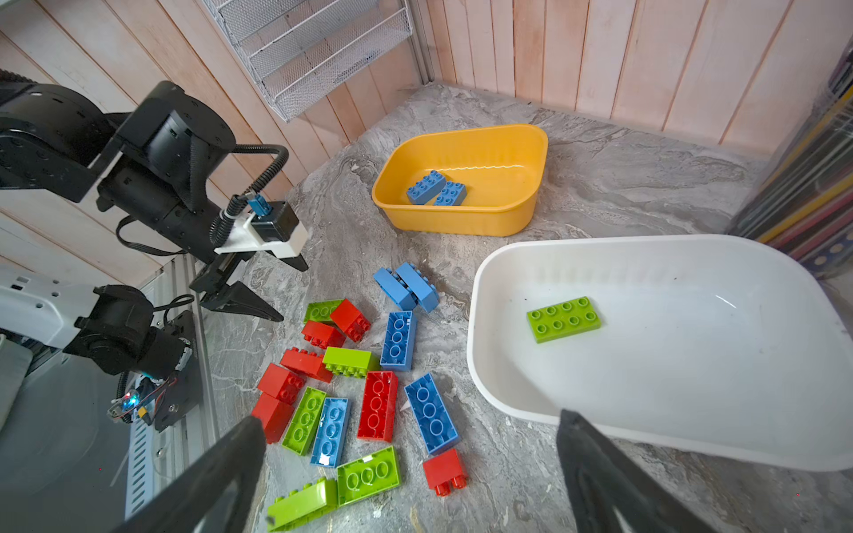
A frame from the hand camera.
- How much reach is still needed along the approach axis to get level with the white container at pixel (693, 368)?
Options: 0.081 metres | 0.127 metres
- 0.127 metres
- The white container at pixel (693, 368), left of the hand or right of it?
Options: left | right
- right
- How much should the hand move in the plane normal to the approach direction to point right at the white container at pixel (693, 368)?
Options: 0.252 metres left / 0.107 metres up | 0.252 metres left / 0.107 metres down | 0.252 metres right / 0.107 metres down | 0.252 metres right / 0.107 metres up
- 0.252 metres right / 0.107 metres down
